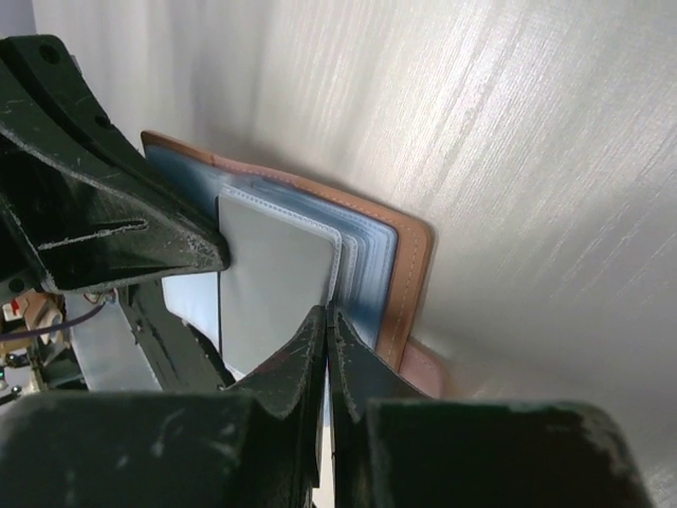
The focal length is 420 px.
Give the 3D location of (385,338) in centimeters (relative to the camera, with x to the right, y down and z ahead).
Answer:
(1.6, 2.7, 14.0)

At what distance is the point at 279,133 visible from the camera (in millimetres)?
169

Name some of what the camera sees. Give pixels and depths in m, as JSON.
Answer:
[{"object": "credit card", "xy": [277, 279], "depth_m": 0.158}]

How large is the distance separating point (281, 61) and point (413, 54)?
0.06 meters

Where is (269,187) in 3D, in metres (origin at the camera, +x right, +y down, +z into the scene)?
(-0.026, -0.026, 0.156)

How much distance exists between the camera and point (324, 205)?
0.14m

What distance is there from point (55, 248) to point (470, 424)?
0.20m

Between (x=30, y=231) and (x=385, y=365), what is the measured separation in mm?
159

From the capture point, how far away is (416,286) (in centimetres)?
13.0

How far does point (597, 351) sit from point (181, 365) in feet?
1.00

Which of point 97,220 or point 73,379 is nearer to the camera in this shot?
point 97,220

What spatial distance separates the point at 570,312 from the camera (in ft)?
0.32

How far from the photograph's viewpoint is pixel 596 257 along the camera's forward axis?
0.297 ft

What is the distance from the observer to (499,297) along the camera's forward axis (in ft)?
0.36

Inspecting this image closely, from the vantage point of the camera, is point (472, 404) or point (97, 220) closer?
point (472, 404)

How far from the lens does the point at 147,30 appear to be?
9.81 inches

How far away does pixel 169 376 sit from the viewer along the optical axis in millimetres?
349

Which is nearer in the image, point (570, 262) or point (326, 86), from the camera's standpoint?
point (570, 262)
